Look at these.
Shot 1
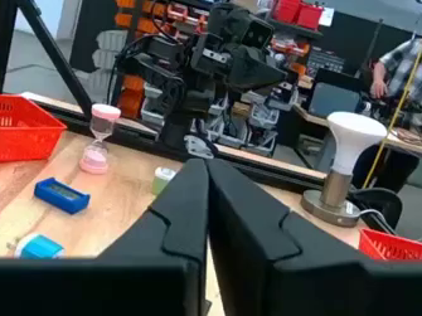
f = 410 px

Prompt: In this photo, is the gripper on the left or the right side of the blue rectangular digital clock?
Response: Right

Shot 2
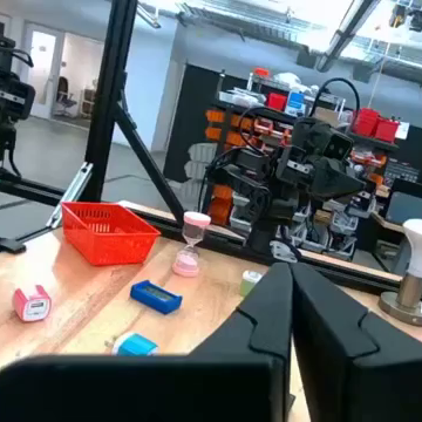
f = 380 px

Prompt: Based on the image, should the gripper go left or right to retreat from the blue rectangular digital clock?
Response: Right

